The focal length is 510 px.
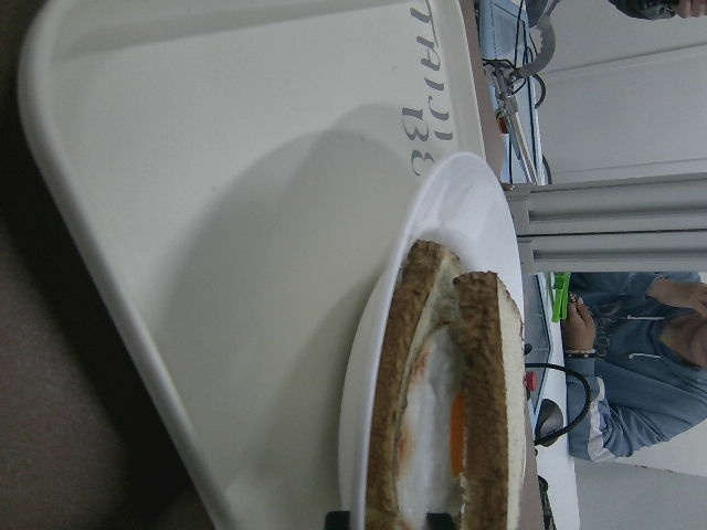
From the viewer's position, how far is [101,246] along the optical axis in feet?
0.365

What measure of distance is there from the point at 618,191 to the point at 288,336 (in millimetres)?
286

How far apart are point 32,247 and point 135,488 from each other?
0.063m

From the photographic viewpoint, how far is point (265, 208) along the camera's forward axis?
16.7 cm

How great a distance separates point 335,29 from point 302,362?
130mm

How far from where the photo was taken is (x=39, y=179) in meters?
0.108

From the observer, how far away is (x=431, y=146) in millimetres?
282

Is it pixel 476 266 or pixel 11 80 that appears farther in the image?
pixel 476 266

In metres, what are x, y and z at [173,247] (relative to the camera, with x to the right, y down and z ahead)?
(-0.048, -0.005, 0.136)

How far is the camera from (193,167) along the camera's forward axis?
14.2 centimetres

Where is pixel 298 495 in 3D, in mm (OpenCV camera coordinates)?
(-19, 78, 177)

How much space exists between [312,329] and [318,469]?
5.1 cm

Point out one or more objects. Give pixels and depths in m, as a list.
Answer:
- stacked slices (491,398): 0.168 m

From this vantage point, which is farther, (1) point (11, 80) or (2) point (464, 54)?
(2) point (464, 54)

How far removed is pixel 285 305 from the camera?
17.4 centimetres

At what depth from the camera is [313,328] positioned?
0.187 meters

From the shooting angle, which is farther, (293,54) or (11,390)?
(293,54)

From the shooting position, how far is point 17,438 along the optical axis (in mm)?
104
